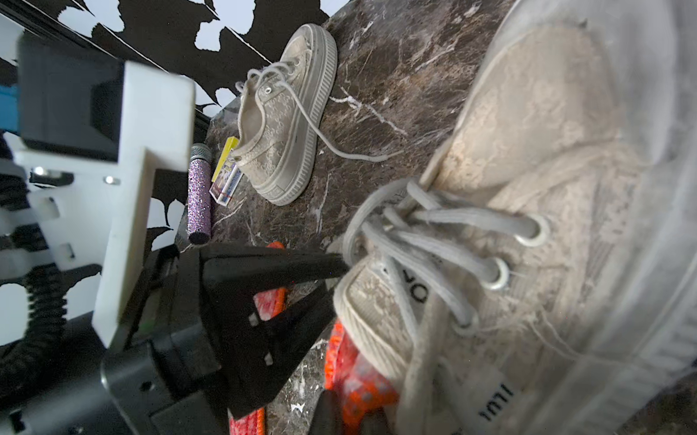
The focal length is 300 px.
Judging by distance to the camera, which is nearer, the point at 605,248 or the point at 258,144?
the point at 605,248

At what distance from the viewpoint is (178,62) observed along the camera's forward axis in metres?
0.65

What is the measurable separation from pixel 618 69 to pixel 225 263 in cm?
15.3

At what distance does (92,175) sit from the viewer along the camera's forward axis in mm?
97

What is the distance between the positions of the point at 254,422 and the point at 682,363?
1.035 ft

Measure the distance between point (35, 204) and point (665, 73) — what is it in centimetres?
19.6

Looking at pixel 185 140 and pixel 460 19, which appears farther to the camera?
pixel 460 19

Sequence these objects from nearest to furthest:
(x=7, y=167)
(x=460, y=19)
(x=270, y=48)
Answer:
(x=7, y=167)
(x=460, y=19)
(x=270, y=48)

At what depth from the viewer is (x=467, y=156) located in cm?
12.2

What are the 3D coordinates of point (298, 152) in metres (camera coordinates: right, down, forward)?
(-0.062, -0.075, 0.373)

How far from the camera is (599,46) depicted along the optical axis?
9.0 centimetres

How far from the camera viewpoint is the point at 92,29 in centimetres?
59.7

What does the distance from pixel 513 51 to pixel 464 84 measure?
0.17 m

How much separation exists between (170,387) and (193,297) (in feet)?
0.09

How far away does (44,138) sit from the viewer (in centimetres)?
9.0

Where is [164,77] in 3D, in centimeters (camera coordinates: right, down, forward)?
(-6.2, -4.4, 10.0)

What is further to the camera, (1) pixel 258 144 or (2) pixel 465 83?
(1) pixel 258 144

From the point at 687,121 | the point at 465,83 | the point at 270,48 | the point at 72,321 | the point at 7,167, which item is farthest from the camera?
the point at 270,48

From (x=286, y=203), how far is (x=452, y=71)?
234 mm

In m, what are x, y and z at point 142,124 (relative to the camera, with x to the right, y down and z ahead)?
(-0.068, -0.029, 0.099)

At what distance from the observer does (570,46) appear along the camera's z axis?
97 millimetres

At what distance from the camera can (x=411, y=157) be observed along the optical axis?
284 millimetres

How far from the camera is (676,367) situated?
3.17 inches
